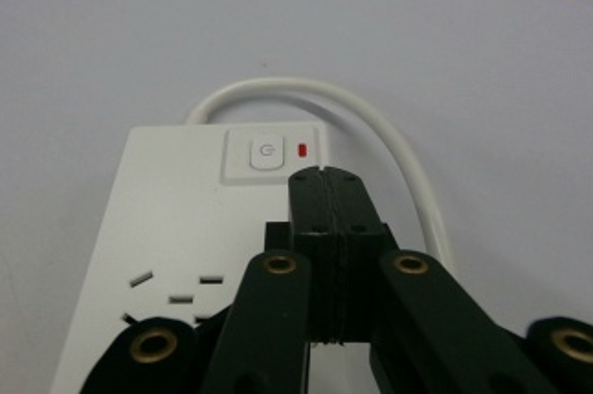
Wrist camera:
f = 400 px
### Set the gripper width for the power button: how wide is it, in millimeters? Tell me briefly.
Best guess: 13 mm.

